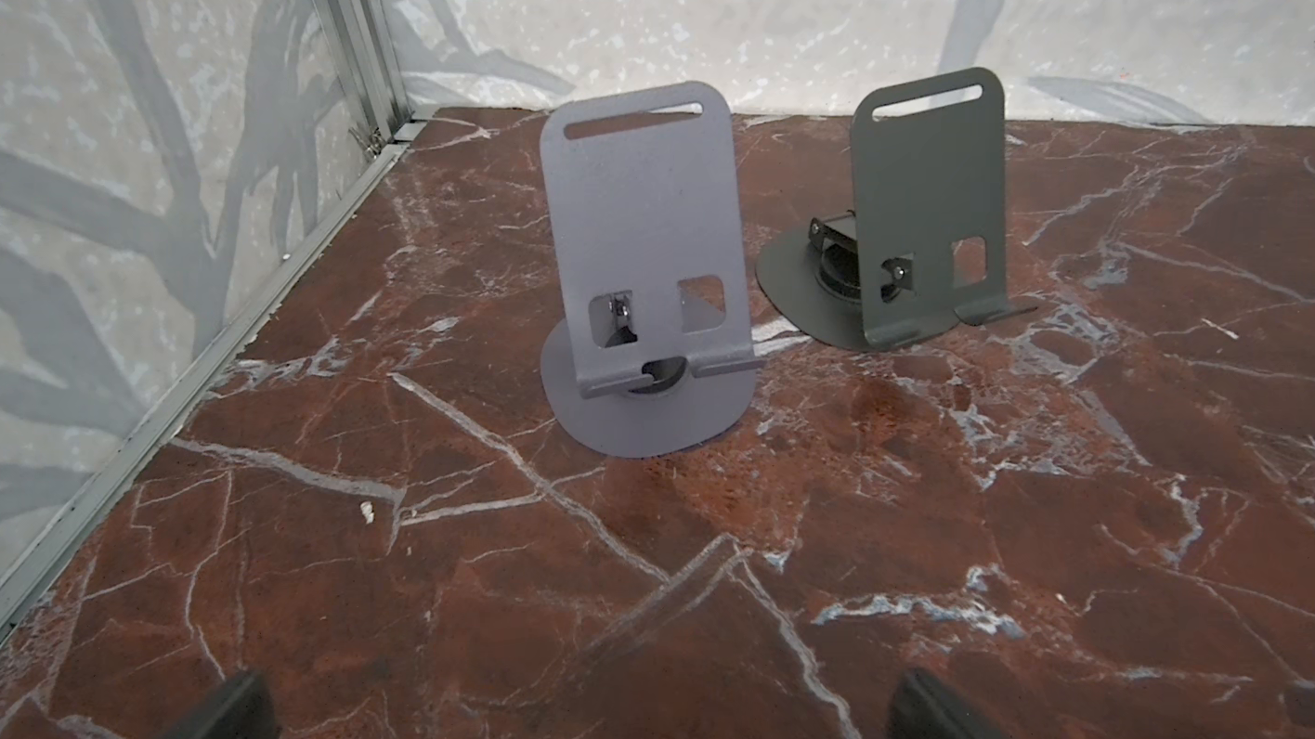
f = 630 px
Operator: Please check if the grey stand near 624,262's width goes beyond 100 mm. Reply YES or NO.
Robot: NO
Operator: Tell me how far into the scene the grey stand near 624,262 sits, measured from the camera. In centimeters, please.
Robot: 19.3 cm
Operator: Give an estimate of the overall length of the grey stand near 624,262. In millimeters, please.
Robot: 115 mm
